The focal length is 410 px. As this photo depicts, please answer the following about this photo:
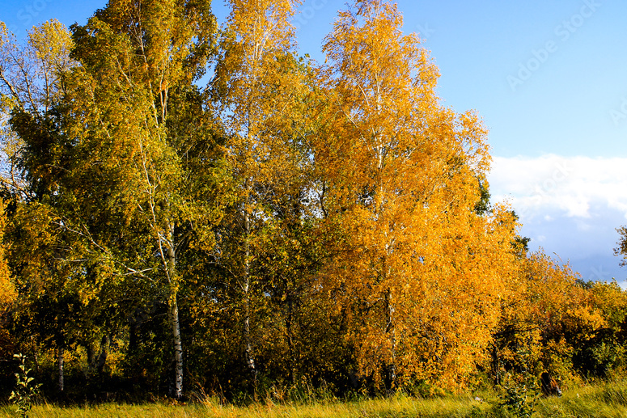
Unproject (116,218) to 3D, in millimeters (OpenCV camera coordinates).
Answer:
(-6034, 288, 12931)

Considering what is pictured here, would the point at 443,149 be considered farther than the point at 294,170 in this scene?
No

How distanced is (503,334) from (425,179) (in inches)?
360

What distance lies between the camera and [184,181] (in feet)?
42.8

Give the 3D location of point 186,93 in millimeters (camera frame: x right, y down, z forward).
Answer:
(-4593, -4209, 15072)

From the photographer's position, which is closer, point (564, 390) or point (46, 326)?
point (564, 390)

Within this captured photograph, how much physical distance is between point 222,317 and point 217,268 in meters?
1.55

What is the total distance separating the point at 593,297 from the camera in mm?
18348

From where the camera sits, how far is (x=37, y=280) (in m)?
12.7

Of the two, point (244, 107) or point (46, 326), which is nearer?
point (244, 107)

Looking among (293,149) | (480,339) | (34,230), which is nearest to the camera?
(480,339)

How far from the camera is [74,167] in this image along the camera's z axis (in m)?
11.9

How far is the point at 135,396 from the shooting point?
1422 cm

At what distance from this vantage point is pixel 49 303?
15018 millimetres

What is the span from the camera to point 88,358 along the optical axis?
68.7ft

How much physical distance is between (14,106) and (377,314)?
47.9ft

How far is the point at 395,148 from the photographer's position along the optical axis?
10904 mm

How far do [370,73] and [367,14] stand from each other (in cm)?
171

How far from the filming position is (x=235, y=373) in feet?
44.5

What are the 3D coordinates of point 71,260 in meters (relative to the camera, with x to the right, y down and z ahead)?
(-6.51, 1.39, 11.47)

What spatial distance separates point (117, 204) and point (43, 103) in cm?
780

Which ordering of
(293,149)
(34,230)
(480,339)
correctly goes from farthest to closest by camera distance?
(293,149), (34,230), (480,339)

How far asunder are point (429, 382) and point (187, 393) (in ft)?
26.2
